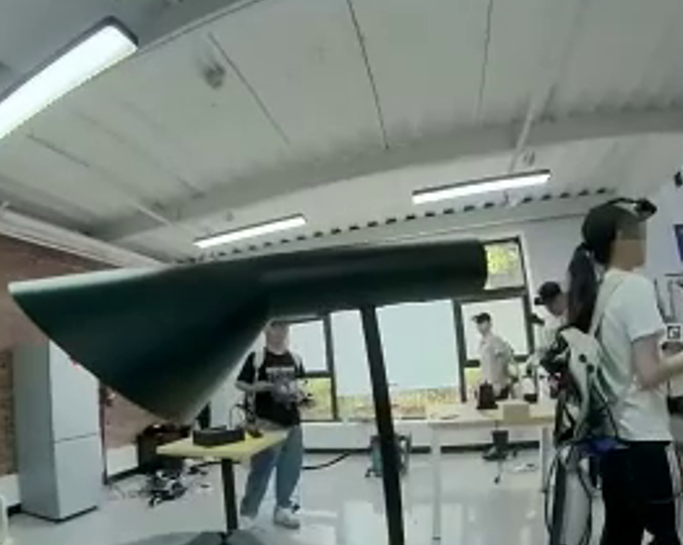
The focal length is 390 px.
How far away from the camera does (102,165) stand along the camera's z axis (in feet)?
8.43

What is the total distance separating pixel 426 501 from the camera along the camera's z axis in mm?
2695

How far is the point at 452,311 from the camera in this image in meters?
4.65

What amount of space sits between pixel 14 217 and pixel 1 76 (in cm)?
121.0

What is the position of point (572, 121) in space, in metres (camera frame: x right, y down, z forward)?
(1.736, -1.137, 2.890)

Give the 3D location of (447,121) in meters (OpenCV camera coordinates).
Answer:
(0.767, -1.069, 2.869)

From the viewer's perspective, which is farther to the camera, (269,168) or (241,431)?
(269,168)

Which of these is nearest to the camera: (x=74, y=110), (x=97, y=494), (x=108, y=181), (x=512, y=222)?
(x=74, y=110)

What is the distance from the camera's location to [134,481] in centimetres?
296.3

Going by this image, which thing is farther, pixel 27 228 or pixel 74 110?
pixel 27 228

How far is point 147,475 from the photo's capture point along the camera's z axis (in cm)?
319.8

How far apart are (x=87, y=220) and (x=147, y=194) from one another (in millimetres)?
780

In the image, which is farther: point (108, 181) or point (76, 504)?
point (108, 181)

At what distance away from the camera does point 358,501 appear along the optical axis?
274.8cm

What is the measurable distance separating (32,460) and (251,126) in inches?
112.72

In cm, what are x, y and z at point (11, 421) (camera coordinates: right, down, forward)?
(-243.7, 106.9, 213.0)

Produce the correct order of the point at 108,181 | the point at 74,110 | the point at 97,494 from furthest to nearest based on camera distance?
the point at 108,181
the point at 97,494
the point at 74,110

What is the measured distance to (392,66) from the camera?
7.431ft

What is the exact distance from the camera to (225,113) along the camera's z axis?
2.42m

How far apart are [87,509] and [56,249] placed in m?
2.33

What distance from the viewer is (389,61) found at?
222.5cm

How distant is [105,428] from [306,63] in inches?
134.67

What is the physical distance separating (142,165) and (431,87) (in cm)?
207.9
